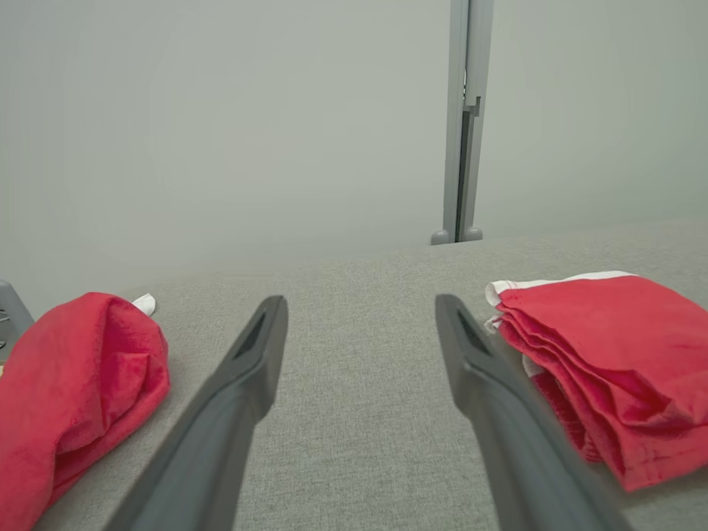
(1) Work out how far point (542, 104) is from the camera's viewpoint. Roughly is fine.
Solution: 70 cm
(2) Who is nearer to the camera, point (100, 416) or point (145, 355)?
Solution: Point (100, 416)
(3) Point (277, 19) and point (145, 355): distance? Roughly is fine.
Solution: 58 cm
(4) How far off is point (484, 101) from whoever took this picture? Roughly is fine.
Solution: 69 cm
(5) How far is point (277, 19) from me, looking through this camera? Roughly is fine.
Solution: 61 cm
